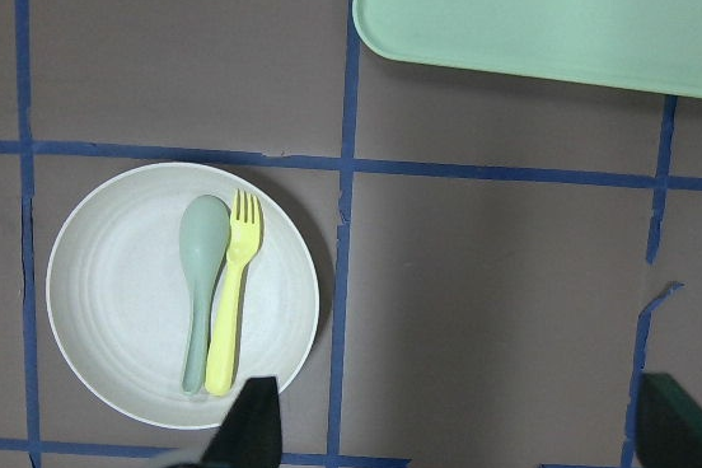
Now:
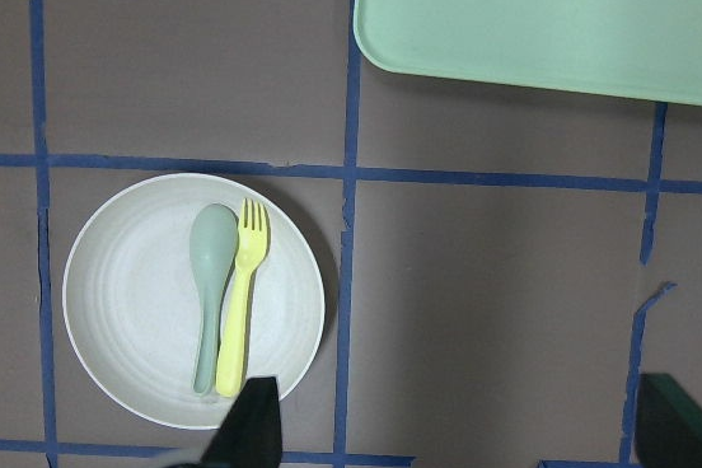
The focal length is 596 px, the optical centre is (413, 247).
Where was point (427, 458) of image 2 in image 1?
[424, 461]
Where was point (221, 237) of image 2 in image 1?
[213, 229]
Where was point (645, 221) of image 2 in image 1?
[652, 219]
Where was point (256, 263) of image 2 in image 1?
[248, 257]
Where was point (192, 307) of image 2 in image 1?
[182, 302]
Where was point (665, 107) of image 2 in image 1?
[675, 100]
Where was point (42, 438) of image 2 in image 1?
[25, 436]
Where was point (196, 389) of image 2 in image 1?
[185, 388]
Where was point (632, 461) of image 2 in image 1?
[634, 465]
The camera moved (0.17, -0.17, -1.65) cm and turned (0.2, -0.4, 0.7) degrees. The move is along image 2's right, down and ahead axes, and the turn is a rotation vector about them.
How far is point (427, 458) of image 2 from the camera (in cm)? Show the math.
Match in image 1: (424, 461)
Lens distortion: small
Without the rotation = (424, 461) rotated by (-0.2, 0.4, -0.7) degrees = (431, 463)
Parallax in y = 463 - 458 = 5 px, too small to triangulate
Depth by eye ≈ 49.6 cm
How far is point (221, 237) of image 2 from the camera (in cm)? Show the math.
Match in image 1: (213, 229)
Lens distortion: small
Without the rotation = (213, 229) rotated by (-0.2, 0.4, -0.7) degrees = (217, 234)
Parallax in x = 217 - 221 = -4 px, too small to triangulate
Depth by eye ≈ 45.7 cm
